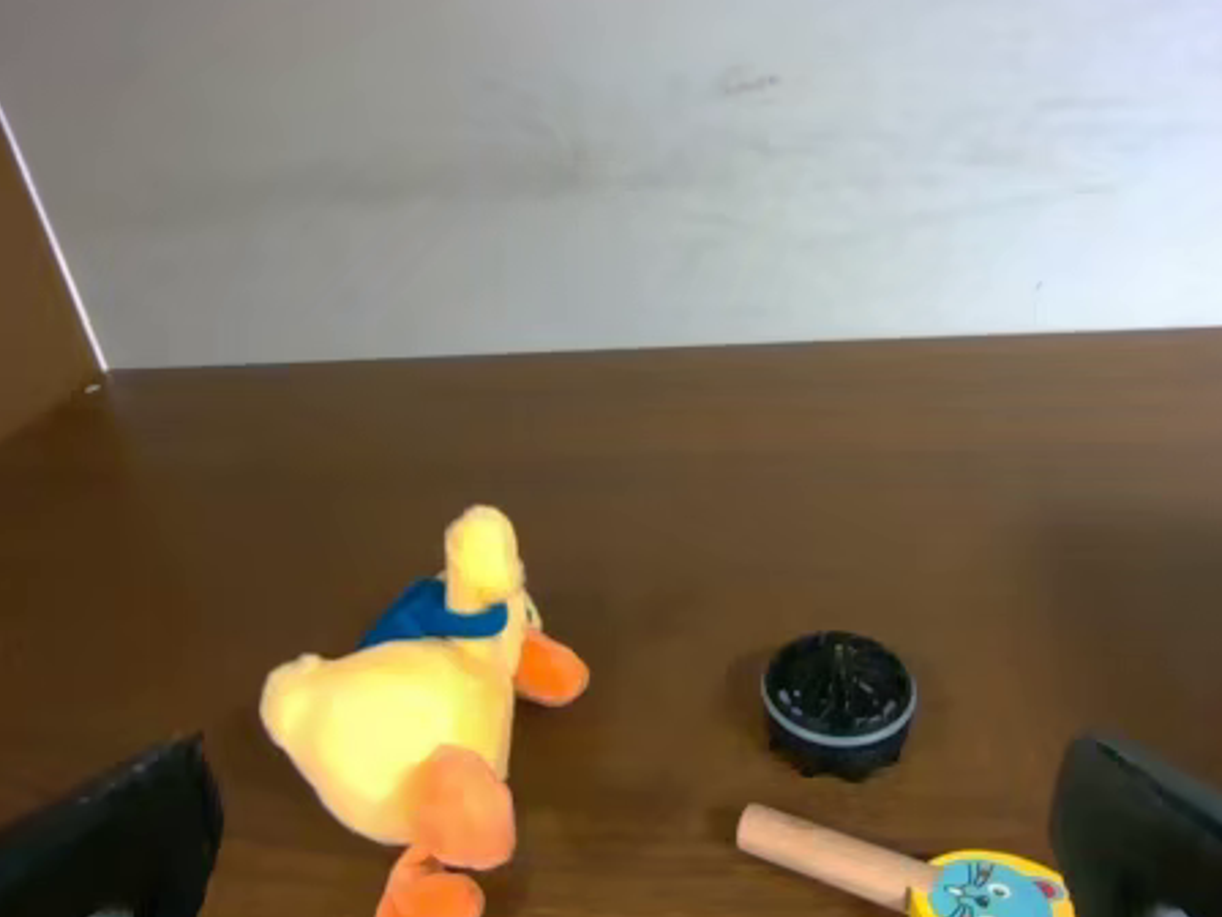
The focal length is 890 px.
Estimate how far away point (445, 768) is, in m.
0.259
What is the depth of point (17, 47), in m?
0.597
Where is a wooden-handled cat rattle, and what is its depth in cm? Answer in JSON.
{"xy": [986, 904], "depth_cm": 23.7}
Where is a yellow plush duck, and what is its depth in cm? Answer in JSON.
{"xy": [385, 716], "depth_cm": 26.8}
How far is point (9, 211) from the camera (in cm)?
63.3
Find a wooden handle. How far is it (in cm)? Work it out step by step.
Pixel: (786, 839)
Edges: (740, 827), (910, 886)
Size in pixels = √((910 - 740)² + (886 - 827)²) = 180 px
Actual size ≈ 5.3 cm
Distance = focal length × actual size / size in pixels = 890 × 5.3 / 180 = 26.2 cm
